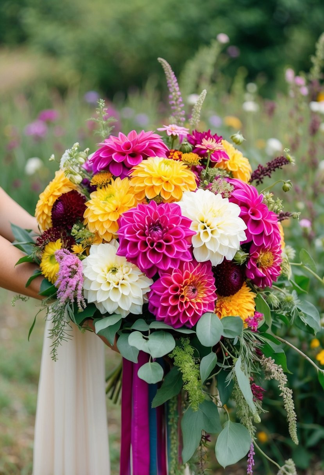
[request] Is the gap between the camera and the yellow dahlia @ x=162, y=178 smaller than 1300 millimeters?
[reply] Yes
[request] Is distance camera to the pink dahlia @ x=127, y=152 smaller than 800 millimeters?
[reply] No
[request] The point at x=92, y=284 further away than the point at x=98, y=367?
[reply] No
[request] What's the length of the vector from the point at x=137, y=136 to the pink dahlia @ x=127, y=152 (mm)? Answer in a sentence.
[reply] Going straight from the point at x=137, y=136 to the pink dahlia @ x=127, y=152 covers 34 millimeters.
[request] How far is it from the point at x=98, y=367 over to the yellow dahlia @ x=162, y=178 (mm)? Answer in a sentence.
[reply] The straight-line distance between the point at x=98, y=367 and the yellow dahlia @ x=162, y=178 is 379 millimeters.
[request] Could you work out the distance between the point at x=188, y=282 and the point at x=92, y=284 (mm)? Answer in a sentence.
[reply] The straight-line distance between the point at x=188, y=282 and the point at x=92, y=284 is 138 millimeters.
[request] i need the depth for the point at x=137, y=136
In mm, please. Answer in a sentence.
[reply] From the viewpoint of this photo, the point at x=137, y=136 is 1104 millimeters away.
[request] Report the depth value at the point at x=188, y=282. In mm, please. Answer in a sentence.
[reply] Relative to the camera, the point at x=188, y=282 sits at a depth of 1012 millimeters.
